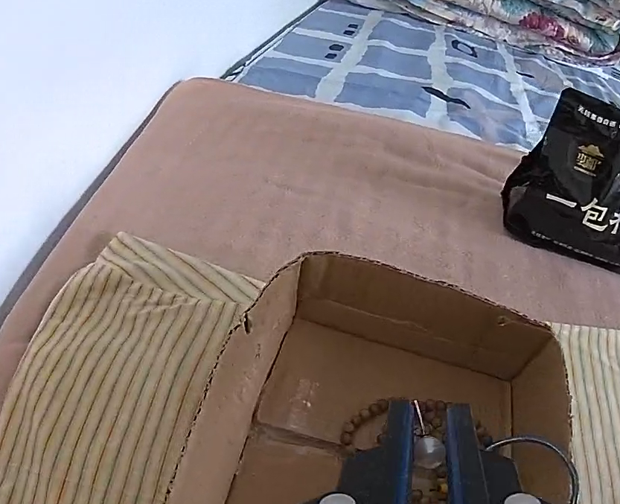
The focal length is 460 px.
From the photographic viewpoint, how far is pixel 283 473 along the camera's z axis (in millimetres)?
229

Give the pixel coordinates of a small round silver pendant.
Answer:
(429, 453)

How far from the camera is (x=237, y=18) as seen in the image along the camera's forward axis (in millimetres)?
621

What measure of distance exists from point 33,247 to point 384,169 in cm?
34.0

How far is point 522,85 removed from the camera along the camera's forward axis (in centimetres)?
75.1

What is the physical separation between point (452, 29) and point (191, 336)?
0.958 m

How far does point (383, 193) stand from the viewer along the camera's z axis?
1.399 ft

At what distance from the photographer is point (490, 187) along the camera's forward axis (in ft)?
1.500

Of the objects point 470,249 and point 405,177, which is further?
point 405,177

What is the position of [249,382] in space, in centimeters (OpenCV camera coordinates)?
(-3.5, 7.0, 24.5)

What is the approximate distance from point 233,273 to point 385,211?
6.08 inches

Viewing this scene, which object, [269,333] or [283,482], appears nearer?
[283,482]

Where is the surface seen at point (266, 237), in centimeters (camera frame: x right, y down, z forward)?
(-3.5, -1.2, 36.9)

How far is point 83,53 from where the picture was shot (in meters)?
0.333

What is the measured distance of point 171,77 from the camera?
19.77 inches

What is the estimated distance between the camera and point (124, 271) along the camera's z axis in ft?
1.050

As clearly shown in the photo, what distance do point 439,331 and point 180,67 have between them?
44.0 centimetres

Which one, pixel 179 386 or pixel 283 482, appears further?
pixel 179 386
